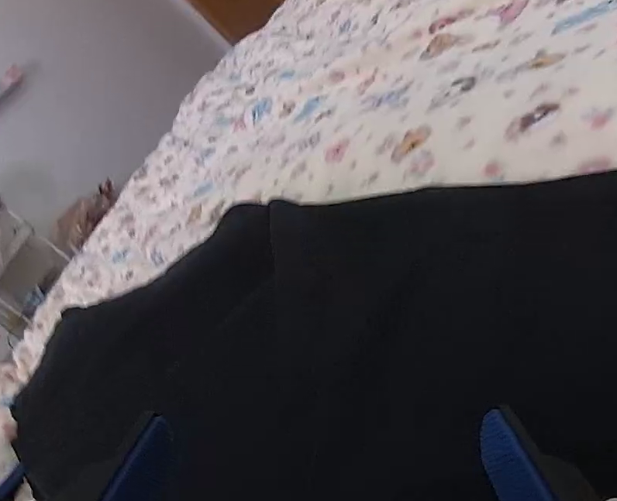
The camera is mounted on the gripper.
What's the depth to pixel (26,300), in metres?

1.950 metres from the camera.

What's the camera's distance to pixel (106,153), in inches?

It's about 99.7 inches away.

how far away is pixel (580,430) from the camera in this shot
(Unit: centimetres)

10.1 centimetres.

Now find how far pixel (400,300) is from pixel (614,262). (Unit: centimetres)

My estimate is 8.2 centimetres.

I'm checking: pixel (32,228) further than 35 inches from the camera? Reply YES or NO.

YES

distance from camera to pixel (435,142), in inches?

I'd estimate 10.1 inches.

